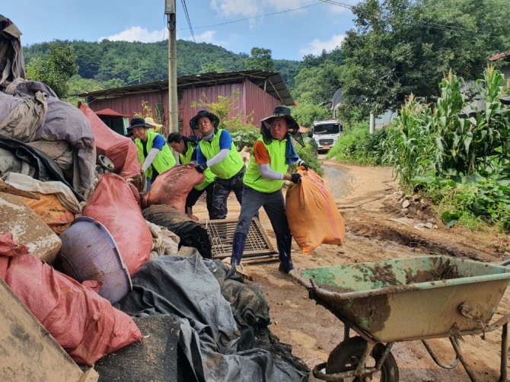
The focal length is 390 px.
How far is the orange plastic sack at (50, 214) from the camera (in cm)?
232.6
